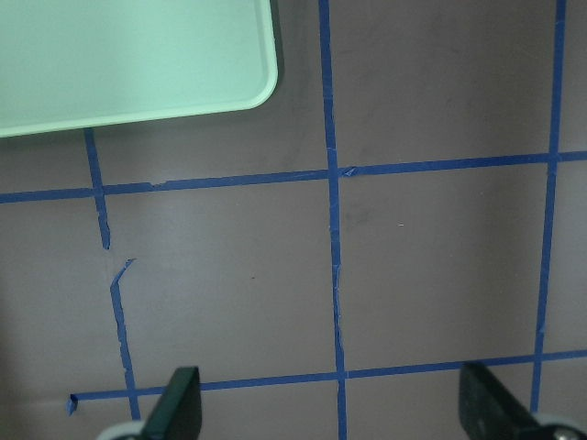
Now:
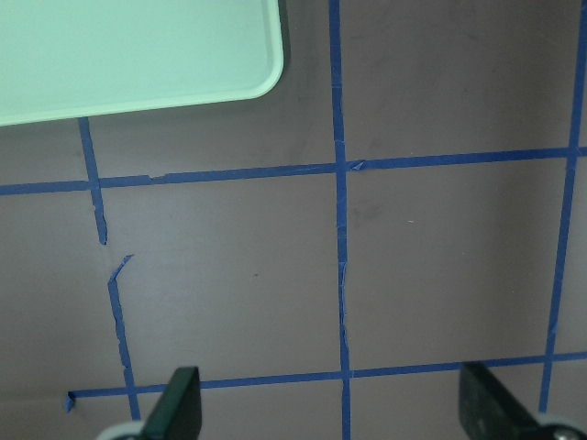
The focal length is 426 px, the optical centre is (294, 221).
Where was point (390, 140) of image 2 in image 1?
[379, 148]
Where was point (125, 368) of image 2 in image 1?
[126, 370]
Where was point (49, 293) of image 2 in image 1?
[53, 297]
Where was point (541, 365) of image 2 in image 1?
[531, 364]
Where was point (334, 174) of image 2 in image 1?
[326, 180]
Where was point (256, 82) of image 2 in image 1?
[252, 93]
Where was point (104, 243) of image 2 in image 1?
[107, 248]
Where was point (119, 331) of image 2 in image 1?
[121, 334]
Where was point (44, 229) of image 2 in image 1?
[50, 235]
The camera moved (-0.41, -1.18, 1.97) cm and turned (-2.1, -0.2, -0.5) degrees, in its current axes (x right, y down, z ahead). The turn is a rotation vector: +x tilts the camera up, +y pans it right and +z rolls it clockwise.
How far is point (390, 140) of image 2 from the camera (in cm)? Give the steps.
In image 1: (379, 148)
Lens distortion: small
With the camera's turn undone = (379, 148) rotated by (2.1, 0.2, 0.5) degrees = (382, 133)
Parallax in x = 382 − 390 = -8 px, too small to triangulate
Depth ≈ 41.7 cm
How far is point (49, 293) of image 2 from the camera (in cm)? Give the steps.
In image 1: (53, 297)
Lens distortion: small
With the camera's turn undone = (53, 297) rotated by (2.1, 0.2, 0.5) degrees = (56, 279)
Parallax in y = 279 − 293 = -14 px
Pixels from centre = 279 − 221 = 58 px
Depth = (focal length × move down − pixels from centre × move ahead) ÷ parallax = (426 × (-1.18) − 58 × 1.97) ÷ (-14) = (-502.68 − 114.26) ÷ (-14) = -616.94 ÷ (-14) = 44.1 cm
